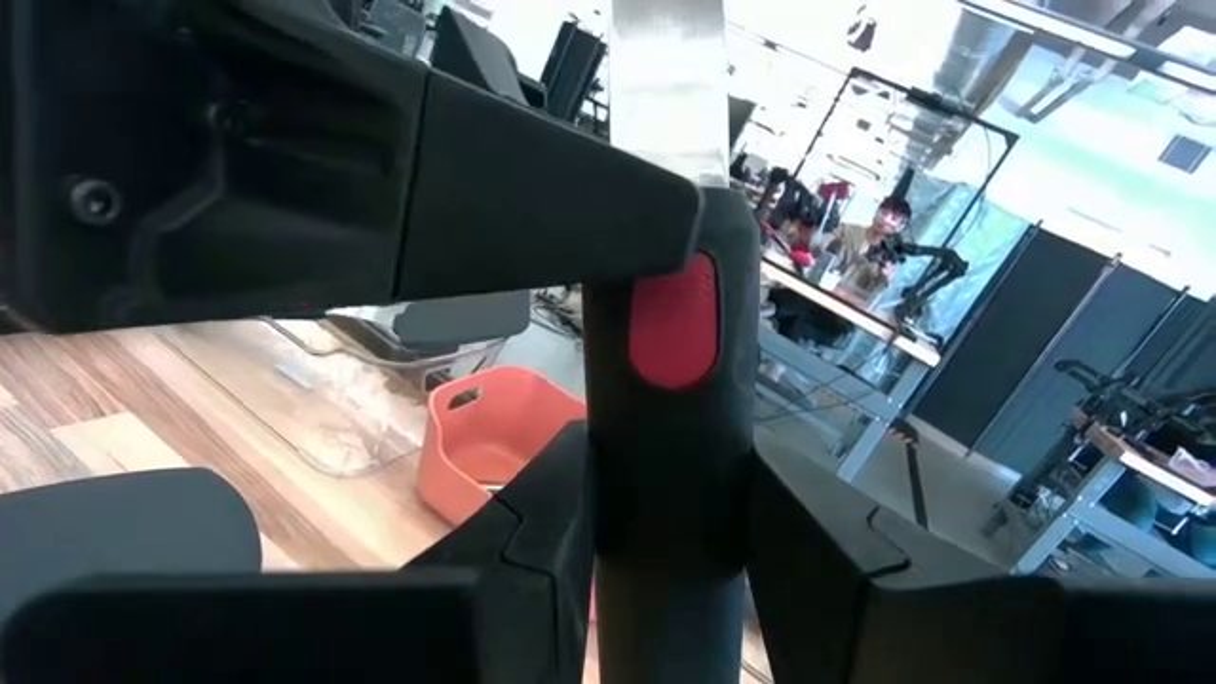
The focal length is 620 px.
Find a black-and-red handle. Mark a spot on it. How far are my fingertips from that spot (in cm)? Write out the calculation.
Where the fingertips would meet: pixel (668, 451), depth ≈ 10.9 cm
Black-and-red handle: pixel (669, 333), depth ≈ 8.5 cm
Forward = object depth − fingertip depth = 8.5 − 10.9 = -2.4 cm
Right of the fingertips ≈ -0.2 cm
Down from the fingertips ≈ -2.0 cm
Straight-line distance = √(forward² + right² + down²) = √((-2.4)² + (-0.2)² + (-2.0)²) = 3.1 cm
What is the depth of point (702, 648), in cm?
9.5
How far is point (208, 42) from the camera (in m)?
0.077
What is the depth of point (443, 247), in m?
0.078
